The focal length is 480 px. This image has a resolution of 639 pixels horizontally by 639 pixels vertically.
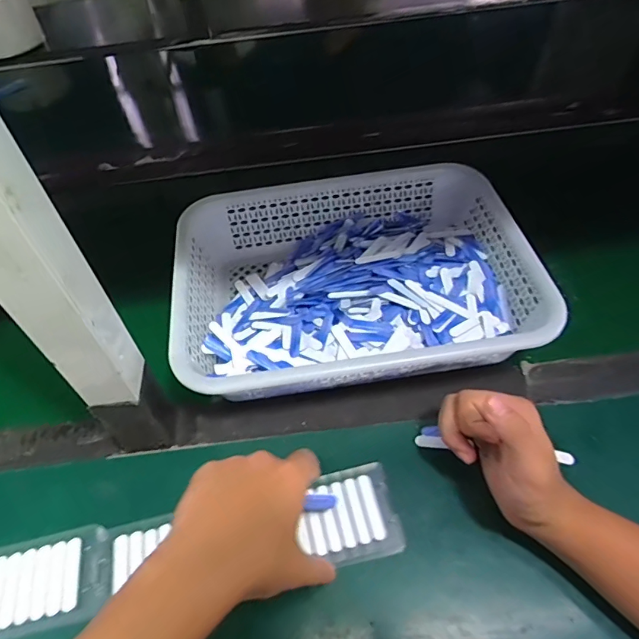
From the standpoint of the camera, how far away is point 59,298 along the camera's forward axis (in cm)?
27.8

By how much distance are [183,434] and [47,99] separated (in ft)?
3.814

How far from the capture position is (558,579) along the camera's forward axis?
0.381 metres

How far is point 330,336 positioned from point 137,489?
0.231m

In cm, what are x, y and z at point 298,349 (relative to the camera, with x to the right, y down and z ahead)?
(-2.2, 3.0, 49.3)

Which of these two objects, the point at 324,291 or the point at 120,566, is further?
the point at 324,291

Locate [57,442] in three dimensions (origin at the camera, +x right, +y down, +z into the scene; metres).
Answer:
(-0.256, 0.121, 0.463)

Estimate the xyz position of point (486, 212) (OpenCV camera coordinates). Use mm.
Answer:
(193, -124, 549)

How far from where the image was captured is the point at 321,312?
0.514 meters

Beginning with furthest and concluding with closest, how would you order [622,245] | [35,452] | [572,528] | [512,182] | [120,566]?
1. [512,182]
2. [622,245]
3. [35,452]
4. [120,566]
5. [572,528]

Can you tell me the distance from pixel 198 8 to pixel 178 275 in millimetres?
830

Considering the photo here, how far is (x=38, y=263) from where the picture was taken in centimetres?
25.6

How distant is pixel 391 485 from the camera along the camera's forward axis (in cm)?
42.1

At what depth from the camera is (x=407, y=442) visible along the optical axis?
44.6 centimetres

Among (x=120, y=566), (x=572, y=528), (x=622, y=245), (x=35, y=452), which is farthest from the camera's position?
(x=622, y=245)

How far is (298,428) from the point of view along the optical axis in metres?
0.466

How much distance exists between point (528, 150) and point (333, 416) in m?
0.720

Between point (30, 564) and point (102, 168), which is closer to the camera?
point (30, 564)

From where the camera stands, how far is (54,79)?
1.158 metres

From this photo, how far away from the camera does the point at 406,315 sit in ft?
1.640

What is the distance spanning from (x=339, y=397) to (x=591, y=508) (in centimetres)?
22.3

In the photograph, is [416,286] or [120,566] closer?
[120,566]

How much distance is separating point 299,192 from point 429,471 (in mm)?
341
